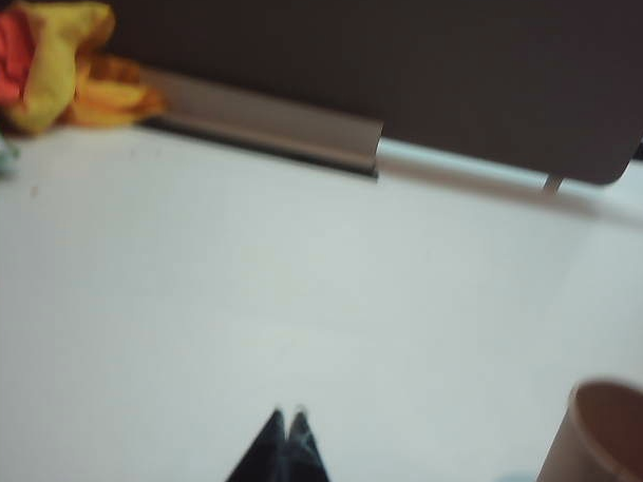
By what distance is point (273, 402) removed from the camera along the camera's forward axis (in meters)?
0.310

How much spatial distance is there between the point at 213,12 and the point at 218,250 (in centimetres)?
41.6

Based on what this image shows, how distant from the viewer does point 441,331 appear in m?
0.410

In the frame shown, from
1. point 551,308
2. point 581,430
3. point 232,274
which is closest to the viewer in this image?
point 581,430

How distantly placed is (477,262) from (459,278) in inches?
2.07

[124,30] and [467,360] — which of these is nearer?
[467,360]

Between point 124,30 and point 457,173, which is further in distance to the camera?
point 457,173

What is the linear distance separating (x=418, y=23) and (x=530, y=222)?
1.068 feet

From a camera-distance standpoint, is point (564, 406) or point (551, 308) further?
point (551, 308)

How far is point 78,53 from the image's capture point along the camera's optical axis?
2.125ft

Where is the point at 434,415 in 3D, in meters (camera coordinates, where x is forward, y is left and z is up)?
(0.328, -0.077, -0.119)

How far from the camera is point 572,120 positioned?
751 millimetres

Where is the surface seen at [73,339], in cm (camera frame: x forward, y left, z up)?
(32.2, 16.3, -6.5)

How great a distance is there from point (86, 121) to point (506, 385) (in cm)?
57.3

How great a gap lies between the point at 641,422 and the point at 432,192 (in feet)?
1.546

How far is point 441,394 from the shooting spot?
34.6 centimetres

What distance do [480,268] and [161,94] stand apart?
0.523 metres

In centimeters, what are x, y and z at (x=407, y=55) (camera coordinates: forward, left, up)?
(70.9, -12.7, 27.6)

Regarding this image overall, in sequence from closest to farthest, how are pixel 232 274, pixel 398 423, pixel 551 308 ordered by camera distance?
1. pixel 398 423
2. pixel 232 274
3. pixel 551 308

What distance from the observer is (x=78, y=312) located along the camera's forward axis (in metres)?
0.344

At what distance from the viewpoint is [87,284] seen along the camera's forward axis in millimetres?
371

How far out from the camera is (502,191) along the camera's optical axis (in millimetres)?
759

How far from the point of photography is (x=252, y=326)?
367 mm
